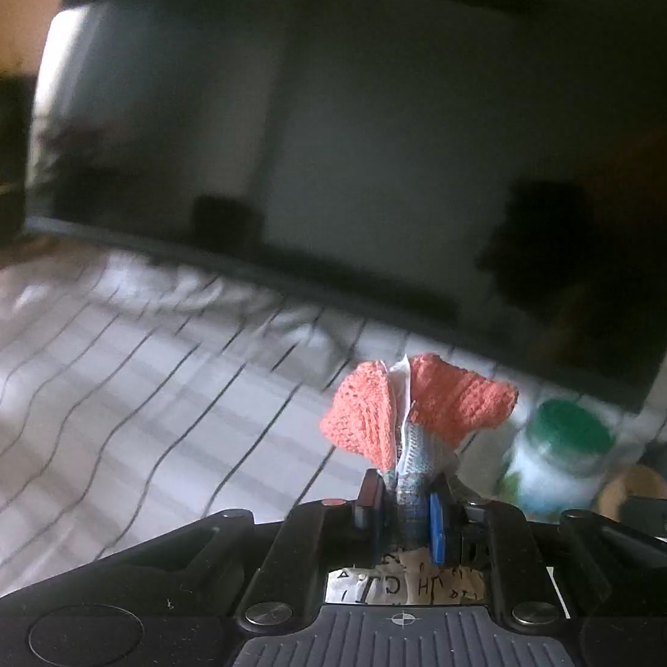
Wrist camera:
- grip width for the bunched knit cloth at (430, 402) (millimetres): 36
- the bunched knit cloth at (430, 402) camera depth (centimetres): 15
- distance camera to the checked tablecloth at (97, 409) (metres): 0.29
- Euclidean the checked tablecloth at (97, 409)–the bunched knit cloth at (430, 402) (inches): 11
